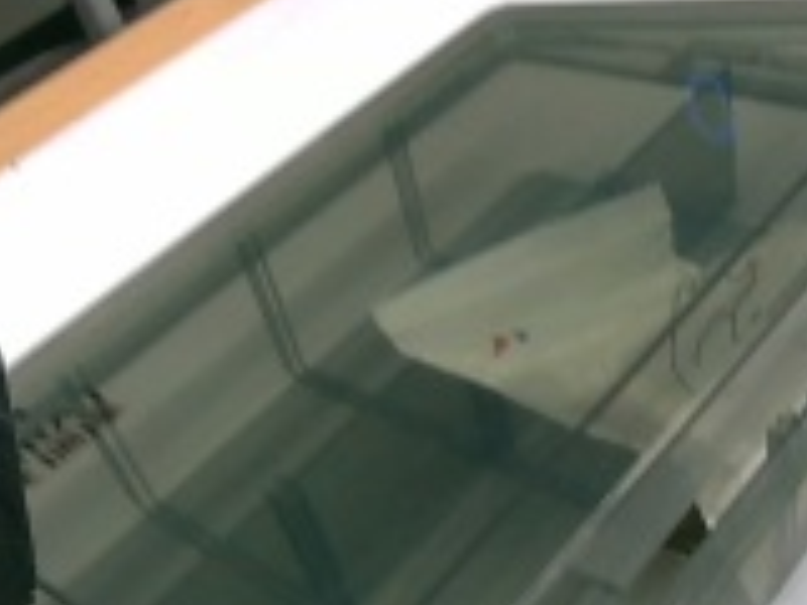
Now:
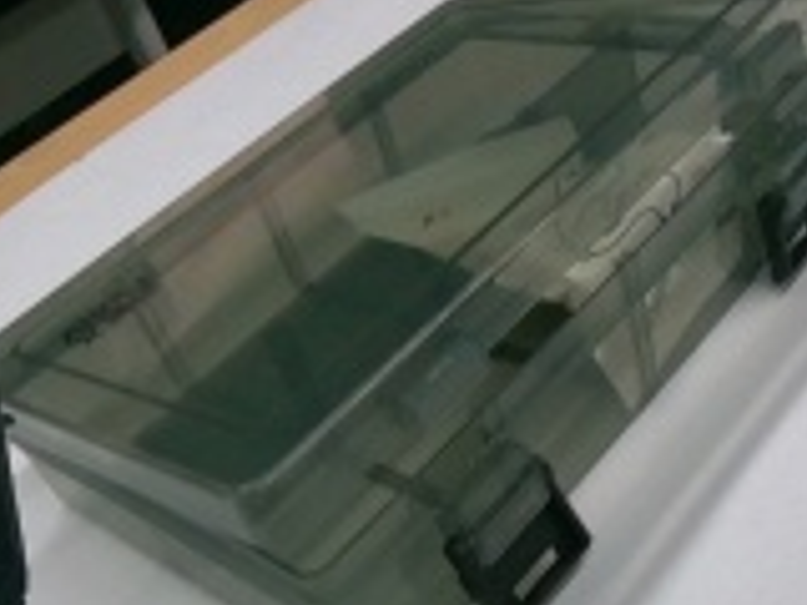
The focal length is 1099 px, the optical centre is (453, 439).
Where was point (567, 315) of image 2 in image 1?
[710, 527]
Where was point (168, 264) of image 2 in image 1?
[127, 361]
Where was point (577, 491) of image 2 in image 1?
out of view
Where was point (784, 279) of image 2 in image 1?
out of view
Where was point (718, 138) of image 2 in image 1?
out of view
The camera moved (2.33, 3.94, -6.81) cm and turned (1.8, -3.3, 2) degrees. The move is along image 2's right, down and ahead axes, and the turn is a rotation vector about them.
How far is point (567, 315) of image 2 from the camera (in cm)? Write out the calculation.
Match in image 1: (710, 527)
Lens distortion: small
With the camera's turn undone = (710, 527) rotated by (-1.8, 3.3, -2) degrees = (782, 553)
Disparity in y = 553 - 315 = 238 px
Pixels from centre = 553 - 439 = 114 px
Depth = (focal length × move down - pixels from centre × move ahead) / disparity = (1099 × 3.94 - 114 × (-6.81)) / 238 = (4330.06 - (-776.34)) / 238 = 5106.4 / 238 = 21.5 cm
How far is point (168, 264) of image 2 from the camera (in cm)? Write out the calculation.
Match in image 1: (127, 361)
Lens distortion: small
With the camera's turn undone = (127, 361) rotated by (-1.8, 3.3, -2) degrees = (193, 407)
Disparity in y = 407 - 264 = 143 px
Pixels from centre = 407 - 439 = -32 px
Depth = (focal length × move down - pixels from centre × move ahead) / disparity = (1099 × 3.94 - (-32) × (-6.81)) / 143 = (4330.06 - 217.92) / 143 = 4112.14 / 143 = 28.8 cm
